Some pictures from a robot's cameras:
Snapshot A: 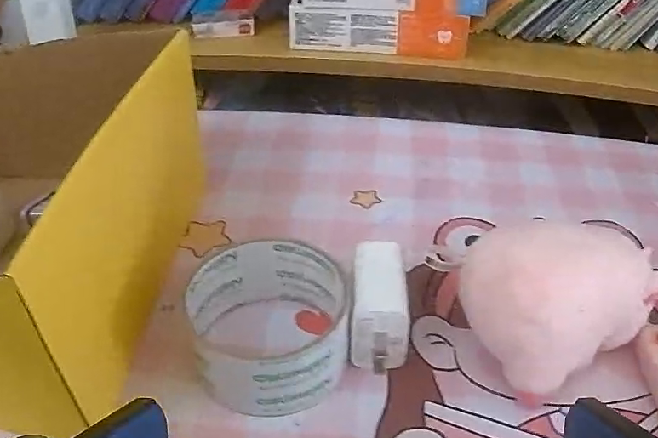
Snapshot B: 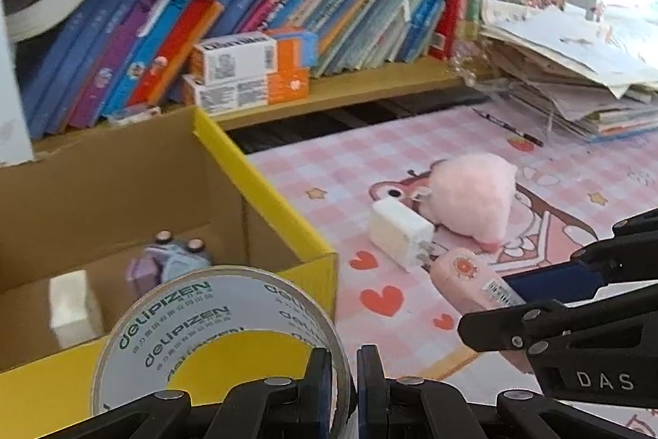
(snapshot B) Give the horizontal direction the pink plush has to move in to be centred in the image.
left
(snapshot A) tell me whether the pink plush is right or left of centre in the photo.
right
